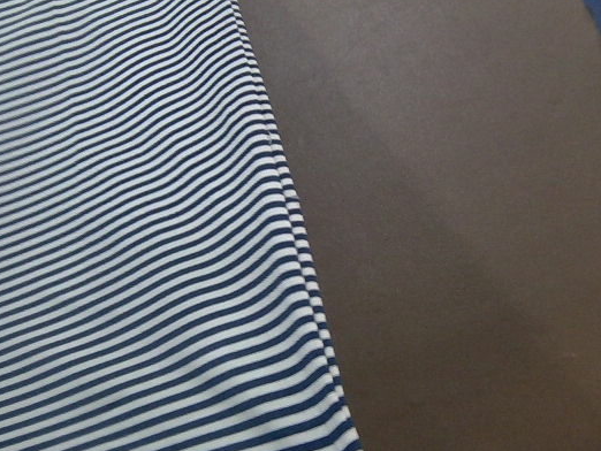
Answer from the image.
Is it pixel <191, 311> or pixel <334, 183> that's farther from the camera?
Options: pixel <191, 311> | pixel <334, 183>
pixel <334, 183>
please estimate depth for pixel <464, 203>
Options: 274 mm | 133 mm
274 mm
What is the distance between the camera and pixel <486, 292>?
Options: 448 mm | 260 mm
260 mm
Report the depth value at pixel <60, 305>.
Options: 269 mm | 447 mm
269 mm
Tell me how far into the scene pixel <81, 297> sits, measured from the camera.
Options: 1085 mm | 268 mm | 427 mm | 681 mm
268 mm
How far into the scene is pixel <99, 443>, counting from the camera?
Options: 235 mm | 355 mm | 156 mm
235 mm
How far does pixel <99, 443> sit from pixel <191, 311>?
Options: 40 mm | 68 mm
68 mm
